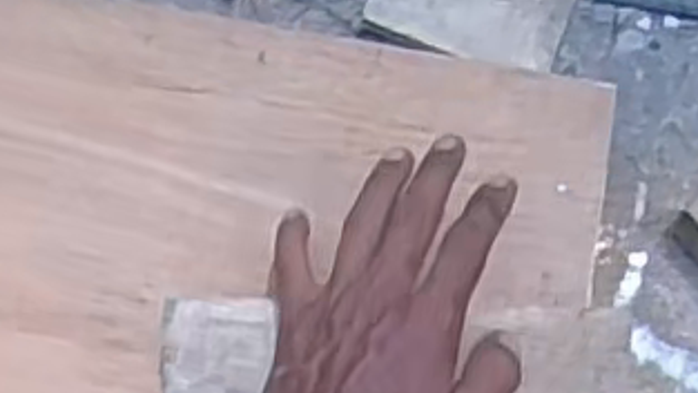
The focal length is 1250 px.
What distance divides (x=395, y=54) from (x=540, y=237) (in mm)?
119

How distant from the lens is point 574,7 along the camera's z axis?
0.700m

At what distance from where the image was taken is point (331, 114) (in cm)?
62.1

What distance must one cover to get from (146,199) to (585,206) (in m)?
0.209

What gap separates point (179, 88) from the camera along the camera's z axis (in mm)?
619

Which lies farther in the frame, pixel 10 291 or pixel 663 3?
pixel 663 3

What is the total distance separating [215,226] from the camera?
1.932 ft

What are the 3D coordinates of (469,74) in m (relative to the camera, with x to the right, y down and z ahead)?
(0.060, -0.061, 0.630)

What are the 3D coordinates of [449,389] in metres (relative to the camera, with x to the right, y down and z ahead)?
(0.039, 0.074, 0.480)

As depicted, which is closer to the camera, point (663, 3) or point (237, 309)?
point (237, 309)

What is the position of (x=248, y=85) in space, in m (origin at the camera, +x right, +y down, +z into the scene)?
(-0.050, -0.054, 0.621)

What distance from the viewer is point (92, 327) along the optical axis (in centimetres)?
58.3

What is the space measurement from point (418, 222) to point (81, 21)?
0.219 m

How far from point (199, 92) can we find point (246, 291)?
107mm

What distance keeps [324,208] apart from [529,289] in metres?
0.104

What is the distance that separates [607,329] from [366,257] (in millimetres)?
113

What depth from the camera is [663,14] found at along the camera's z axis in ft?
2.310

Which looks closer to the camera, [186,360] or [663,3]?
[186,360]

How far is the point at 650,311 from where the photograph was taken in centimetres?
65.9

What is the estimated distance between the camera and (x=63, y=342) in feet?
1.908

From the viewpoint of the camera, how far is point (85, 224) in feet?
1.961
